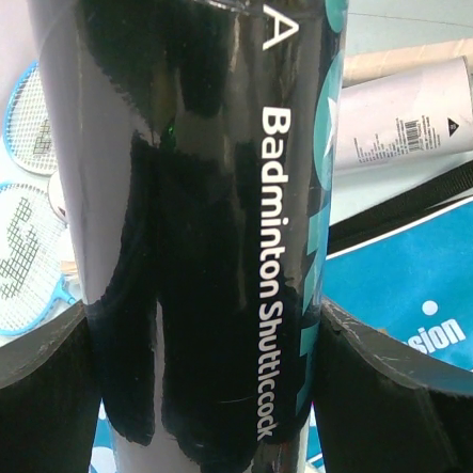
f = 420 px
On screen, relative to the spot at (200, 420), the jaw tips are higher.
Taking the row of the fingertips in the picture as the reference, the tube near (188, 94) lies above it.
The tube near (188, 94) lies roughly 91 mm from the fingertips.
